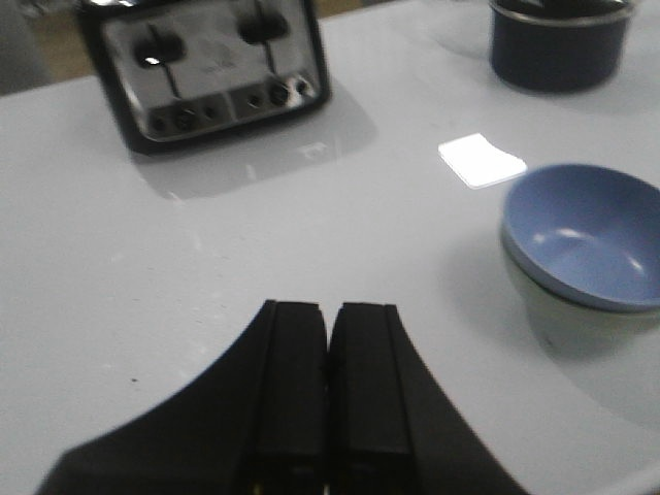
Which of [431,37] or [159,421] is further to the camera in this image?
[431,37]

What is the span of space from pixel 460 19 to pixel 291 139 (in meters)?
0.407

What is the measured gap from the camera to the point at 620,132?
1.843 feet

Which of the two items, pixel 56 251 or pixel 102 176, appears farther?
pixel 102 176

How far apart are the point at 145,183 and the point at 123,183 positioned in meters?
0.028

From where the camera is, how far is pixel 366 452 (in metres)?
0.072

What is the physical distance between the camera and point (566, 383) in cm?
35.1

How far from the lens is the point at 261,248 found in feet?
1.588

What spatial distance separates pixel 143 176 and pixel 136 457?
1.892 feet

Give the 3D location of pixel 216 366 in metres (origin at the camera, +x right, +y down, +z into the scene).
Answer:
(-0.019, 0.024, 0.086)

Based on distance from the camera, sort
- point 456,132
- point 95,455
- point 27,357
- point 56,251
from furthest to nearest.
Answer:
point 456,132 > point 56,251 > point 27,357 > point 95,455

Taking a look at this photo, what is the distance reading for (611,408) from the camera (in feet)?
1.097

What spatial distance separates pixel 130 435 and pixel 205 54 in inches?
21.63

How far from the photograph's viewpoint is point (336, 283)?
44.0 centimetres

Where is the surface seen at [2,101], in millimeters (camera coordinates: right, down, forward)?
(-510, -191, 792)

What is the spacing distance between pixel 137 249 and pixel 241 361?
451mm

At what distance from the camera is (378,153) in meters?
0.586

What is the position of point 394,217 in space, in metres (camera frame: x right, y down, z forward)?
(0.063, -0.007, 0.498)

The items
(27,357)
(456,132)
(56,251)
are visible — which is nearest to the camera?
(27,357)

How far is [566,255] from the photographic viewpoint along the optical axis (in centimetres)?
41.5

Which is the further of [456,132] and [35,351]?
[456,132]

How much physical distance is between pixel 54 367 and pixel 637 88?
694 millimetres

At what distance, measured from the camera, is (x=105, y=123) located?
705 mm
